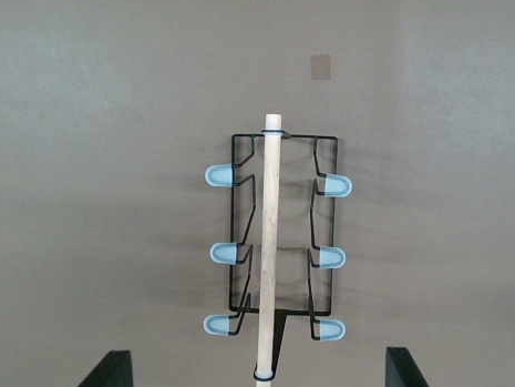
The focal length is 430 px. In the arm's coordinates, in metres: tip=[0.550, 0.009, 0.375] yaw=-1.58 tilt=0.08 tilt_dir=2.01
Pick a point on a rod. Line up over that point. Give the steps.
Rod: at (274, 120)
Going straight down, the gripper lands at: (302, 206)
Gap right in the image: about -0.015 m
Gap up in the image: about 0.100 m
Image right, in the arm's axes = (cos(yaw), sin(yaw)) = (cos(-1.58), sin(-1.58)) = (-0.009, -1.000)
Image up, in the arm's axes = (-sin(yaw), cos(yaw)) = (1.000, -0.009)
Move = gap right * image right + gap up * image up = -0.015 * (-0.009, -1.000) + 0.100 * (1.000, -0.009) = (0.100, 0.014) m
Goal = tip + move = (0.550, 0.009) + (0.100, 0.014) = (0.650, 0.023) m
Distance to move = sqrt(0.100^2 + 0.014^2) = 0.101 m
Lined up before the move (within 0.02 m)? 0.101 >= 0.02, so no
